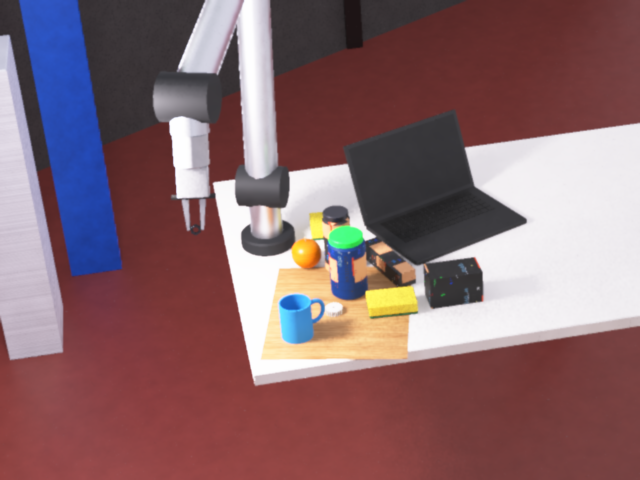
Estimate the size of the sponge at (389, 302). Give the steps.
Actual span ≈ 10.7 cm
Edge pixels: (367, 305), (416, 299)
Span in pixels = √((416 − 367)² + (305 − 299)²) = 49 px
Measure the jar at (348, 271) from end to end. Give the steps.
Actual span ≈ 16.3 cm
Edge pixels: (345, 226), (350, 299)
Span in pixels = √((350 − 345)² + (299 − 226)²) = 73 px
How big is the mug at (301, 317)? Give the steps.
Actual span ≈ 10.6 cm
Edge pixels: (301, 294), (301, 343)
Span in pixels = 343 − 294 = 49 px
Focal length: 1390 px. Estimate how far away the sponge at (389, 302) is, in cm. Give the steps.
Depth = focal length × actual span ÷ span in pixels = 1390 × 10.7 ÷ 49 = 303.5 cm
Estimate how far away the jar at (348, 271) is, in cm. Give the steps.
Depth = focal length × actual span ÷ span in pixels = 1390 × 16.3 ÷ 73 = 310.4 cm
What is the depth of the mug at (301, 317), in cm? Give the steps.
Depth = focal length × actual span ÷ span in pixels = 1390 × 10.6 ÷ 49 = 300.7 cm
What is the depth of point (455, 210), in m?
3.383
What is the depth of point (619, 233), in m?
3.259
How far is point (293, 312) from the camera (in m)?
2.919
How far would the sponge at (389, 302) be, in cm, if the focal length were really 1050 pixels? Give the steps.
Depth = focal length × actual span ÷ span in pixels = 1050 × 10.7 ÷ 49 = 229.3 cm
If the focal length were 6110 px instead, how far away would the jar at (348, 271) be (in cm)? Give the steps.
Depth = focal length × actual span ÷ span in pixels = 6110 × 16.3 ÷ 73 = 1364.3 cm
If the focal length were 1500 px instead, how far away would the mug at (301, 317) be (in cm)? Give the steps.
Depth = focal length × actual span ÷ span in pixels = 1500 × 10.6 ÷ 49 = 324.5 cm
